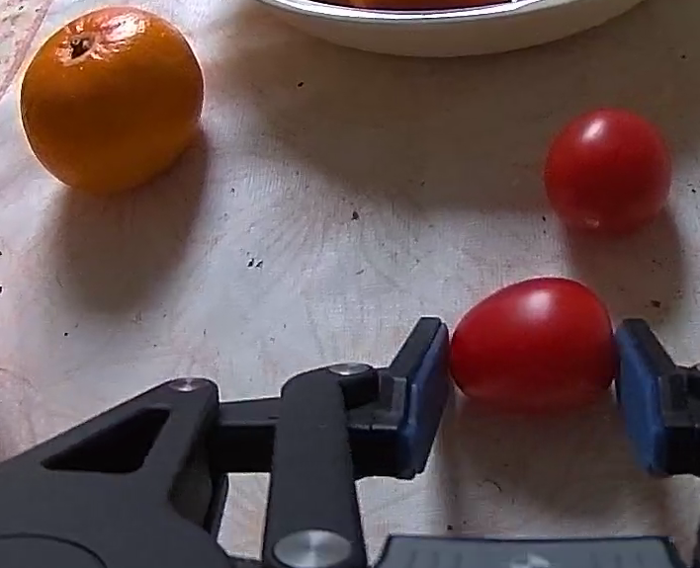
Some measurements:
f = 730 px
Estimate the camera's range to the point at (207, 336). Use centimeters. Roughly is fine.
~19 cm.
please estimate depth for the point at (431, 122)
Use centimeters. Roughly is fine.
~21 cm.
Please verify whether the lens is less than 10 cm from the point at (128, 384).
No.
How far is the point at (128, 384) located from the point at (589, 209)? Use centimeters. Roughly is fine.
~13 cm.
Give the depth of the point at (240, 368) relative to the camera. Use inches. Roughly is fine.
~7 in.
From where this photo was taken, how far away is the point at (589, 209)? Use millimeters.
~166 mm.
